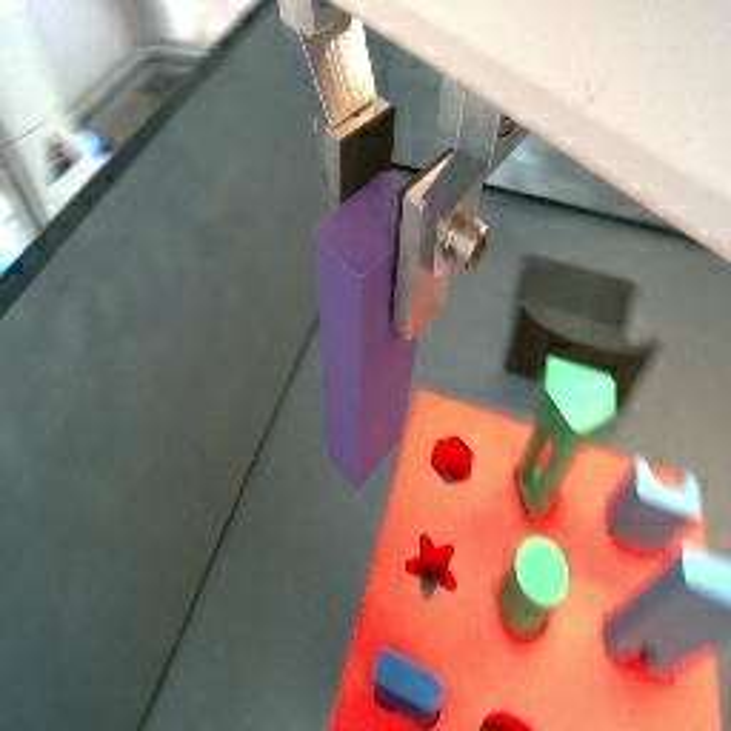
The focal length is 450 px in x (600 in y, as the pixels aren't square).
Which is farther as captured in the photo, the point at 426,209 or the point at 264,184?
the point at 264,184

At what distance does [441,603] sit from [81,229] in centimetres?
34.8

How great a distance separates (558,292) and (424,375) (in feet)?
0.55

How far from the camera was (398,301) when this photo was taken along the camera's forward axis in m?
0.15

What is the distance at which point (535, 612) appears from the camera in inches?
10.81

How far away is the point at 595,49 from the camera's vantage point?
0.207 ft

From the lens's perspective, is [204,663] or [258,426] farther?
[258,426]

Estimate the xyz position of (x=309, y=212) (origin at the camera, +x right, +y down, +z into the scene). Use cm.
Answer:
(-5.5, -13.6, 52.1)

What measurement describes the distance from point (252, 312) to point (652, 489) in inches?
13.91

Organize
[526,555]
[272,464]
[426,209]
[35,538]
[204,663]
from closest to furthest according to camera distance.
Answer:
[426,209], [526,555], [35,538], [204,663], [272,464]

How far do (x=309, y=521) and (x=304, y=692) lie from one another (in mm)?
104

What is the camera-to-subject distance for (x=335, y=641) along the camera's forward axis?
13.91 inches

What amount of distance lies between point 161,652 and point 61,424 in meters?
0.15

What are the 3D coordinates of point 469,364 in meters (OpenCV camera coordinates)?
(0.120, -0.004, 0.475)

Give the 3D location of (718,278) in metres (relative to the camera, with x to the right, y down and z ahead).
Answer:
(0.421, -0.079, 0.517)

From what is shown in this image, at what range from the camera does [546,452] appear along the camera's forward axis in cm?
36.5

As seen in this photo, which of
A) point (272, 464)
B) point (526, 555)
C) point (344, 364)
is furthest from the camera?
point (272, 464)

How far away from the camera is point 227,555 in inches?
15.37

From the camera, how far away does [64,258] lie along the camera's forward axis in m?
0.34

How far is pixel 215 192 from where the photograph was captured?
437 mm

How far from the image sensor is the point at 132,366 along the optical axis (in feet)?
1.18

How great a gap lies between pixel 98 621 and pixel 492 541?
0.29 metres

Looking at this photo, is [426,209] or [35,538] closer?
[426,209]
